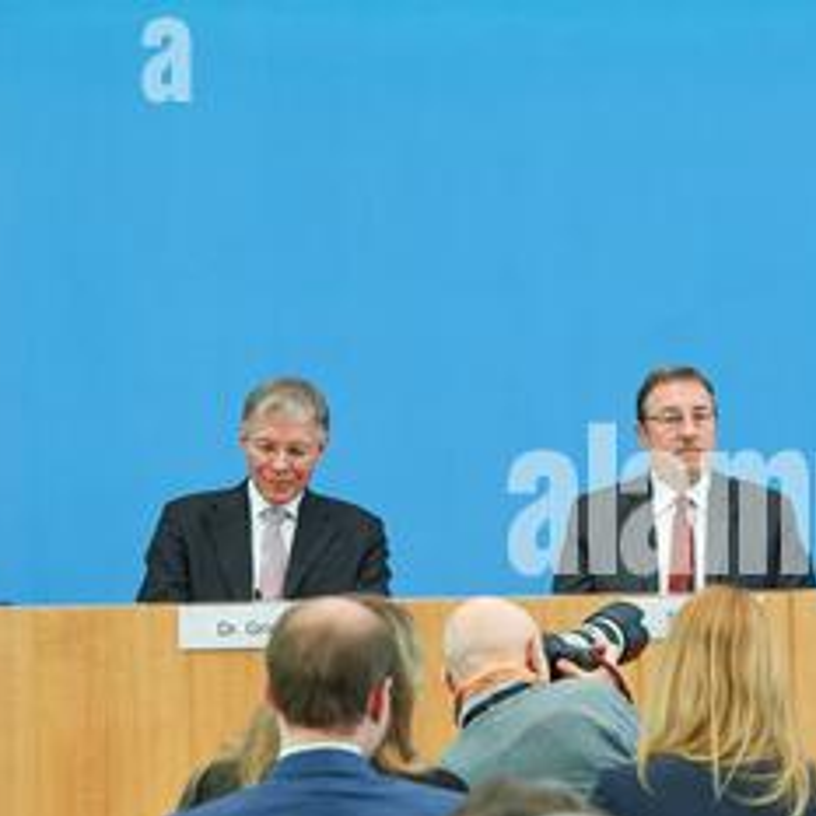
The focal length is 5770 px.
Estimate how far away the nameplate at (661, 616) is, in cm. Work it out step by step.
Endpoints: (626, 601), (687, 601)
Physical size: about 14.1 cm
Size in pixels = 687 - 626 = 61 px
Distance = focal length * physical size / size in pixels = 5770 * 14.1 / 61 = 1333.7 cm
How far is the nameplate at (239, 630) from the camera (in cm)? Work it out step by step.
Endpoints: (176, 611), (288, 609)
Physical size: about 24.9 cm
Size in pixels = sqrt((288 - 176)^2 + (611 - 609)^2) = 112 px
Distance = focal length * physical size / size in pixels = 5770 * 24.9 / 112 = 1282.8 cm
